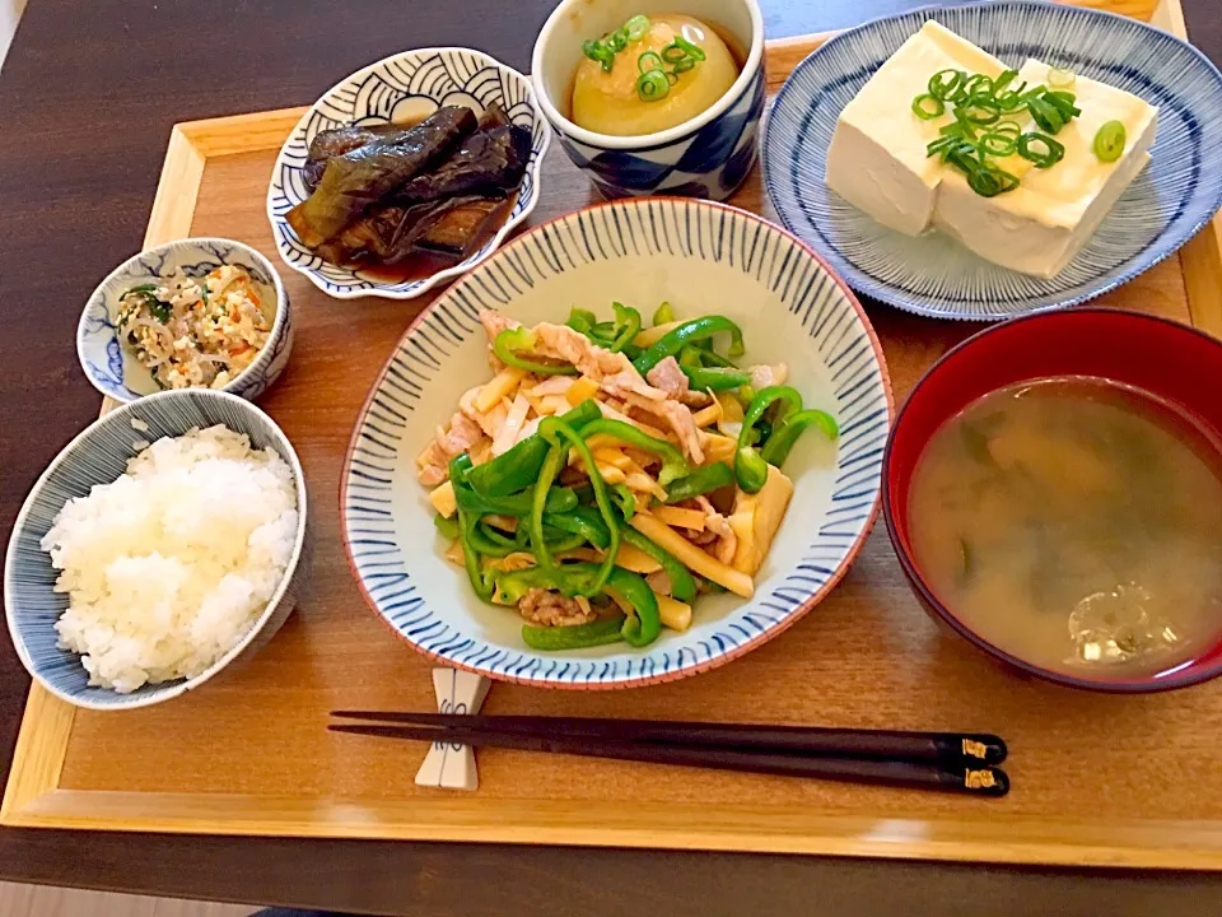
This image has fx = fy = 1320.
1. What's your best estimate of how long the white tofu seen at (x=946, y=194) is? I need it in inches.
4.3
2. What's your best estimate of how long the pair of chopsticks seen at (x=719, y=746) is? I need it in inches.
8.6
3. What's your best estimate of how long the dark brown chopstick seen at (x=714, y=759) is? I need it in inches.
8.6
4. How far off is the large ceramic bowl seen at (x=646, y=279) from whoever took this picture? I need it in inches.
20.2
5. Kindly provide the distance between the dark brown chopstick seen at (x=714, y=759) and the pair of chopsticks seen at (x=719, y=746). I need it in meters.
0.005
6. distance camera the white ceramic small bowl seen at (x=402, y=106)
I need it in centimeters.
59.5
